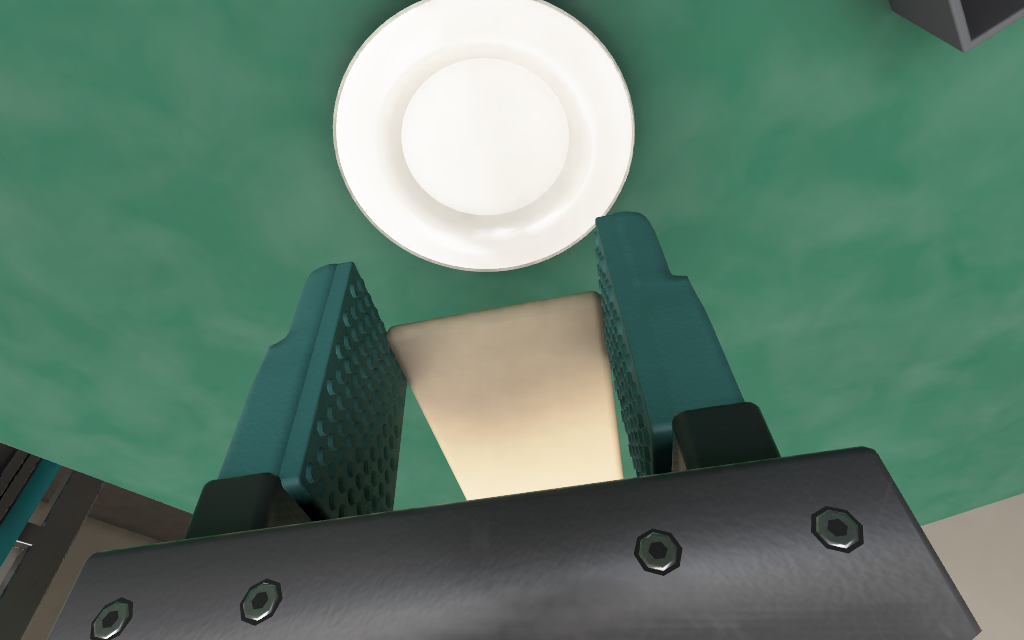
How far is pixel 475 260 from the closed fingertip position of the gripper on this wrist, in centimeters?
14.3

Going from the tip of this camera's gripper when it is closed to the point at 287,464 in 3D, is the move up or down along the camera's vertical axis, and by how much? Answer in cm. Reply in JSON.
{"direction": "down", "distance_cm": 2.5}

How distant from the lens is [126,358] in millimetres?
326

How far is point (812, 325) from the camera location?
33.0 cm

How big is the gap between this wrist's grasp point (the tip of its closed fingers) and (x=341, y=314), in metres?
0.04

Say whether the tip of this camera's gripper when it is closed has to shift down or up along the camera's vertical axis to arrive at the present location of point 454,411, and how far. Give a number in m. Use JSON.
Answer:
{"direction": "down", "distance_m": 0.027}

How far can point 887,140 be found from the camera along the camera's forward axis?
253mm

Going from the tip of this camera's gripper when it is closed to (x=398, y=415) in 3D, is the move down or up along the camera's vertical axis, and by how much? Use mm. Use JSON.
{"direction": "down", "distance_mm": 25}

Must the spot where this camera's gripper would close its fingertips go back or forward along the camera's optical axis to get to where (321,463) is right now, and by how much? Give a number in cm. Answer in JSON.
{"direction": "back", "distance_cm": 4.1}

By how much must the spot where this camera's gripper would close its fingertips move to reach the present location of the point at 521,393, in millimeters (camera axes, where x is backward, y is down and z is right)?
(-15, 22, 7)

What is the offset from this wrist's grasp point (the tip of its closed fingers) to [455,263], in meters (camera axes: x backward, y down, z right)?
(-0.141, -0.023, -0.022)

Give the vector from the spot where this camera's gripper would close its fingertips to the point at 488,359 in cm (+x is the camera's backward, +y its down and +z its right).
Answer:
(-0.5, 1.3, -0.1)

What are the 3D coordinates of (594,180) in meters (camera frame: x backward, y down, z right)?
(-0.245, -0.059, 0.035)

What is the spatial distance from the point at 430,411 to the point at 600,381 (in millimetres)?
44

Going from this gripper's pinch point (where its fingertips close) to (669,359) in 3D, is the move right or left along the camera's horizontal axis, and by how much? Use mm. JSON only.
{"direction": "right", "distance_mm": 28}

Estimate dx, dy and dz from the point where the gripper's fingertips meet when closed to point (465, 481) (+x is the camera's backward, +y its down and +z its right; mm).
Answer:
(-42, 52, -9)

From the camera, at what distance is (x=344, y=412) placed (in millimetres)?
103

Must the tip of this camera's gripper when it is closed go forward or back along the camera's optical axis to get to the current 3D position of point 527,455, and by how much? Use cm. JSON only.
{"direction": "forward", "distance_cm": 3.4}

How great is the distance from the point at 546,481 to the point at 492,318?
69 mm

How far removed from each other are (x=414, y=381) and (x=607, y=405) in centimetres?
5.0
